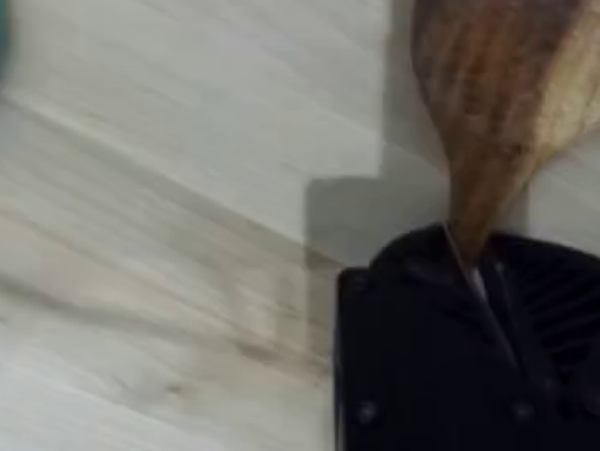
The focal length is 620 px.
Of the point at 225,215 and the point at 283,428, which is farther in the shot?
the point at 283,428

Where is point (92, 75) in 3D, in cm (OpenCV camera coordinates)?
(-6.3, -4.6, 19.0)

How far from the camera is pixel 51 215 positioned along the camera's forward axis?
0.21 meters

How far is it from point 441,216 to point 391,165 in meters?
0.02

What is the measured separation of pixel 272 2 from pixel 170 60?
3.5cm

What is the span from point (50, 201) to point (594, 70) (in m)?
0.17

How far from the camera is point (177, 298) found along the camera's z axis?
219 millimetres

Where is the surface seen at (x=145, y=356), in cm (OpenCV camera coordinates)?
(-5.6, 4.7, 22.9)

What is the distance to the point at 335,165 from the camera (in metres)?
0.20

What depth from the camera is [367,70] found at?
0.19 metres

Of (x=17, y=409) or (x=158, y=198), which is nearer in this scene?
(x=158, y=198)

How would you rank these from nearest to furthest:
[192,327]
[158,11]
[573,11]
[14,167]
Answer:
[573,11]
[158,11]
[14,167]
[192,327]

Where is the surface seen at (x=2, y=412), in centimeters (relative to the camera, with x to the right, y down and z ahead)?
(-11.2, 7.0, 24.0)

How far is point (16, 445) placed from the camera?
0.25 metres

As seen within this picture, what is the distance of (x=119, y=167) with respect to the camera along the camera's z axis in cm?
20.1

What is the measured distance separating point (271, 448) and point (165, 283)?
8.0cm

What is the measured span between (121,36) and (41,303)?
0.10m

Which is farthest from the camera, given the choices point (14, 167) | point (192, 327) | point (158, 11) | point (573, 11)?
point (192, 327)

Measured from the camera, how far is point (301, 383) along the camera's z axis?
232 mm

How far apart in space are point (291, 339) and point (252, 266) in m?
0.03

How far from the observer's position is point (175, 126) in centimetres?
19.5

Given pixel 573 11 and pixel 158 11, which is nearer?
pixel 573 11

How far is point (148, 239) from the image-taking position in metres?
0.21
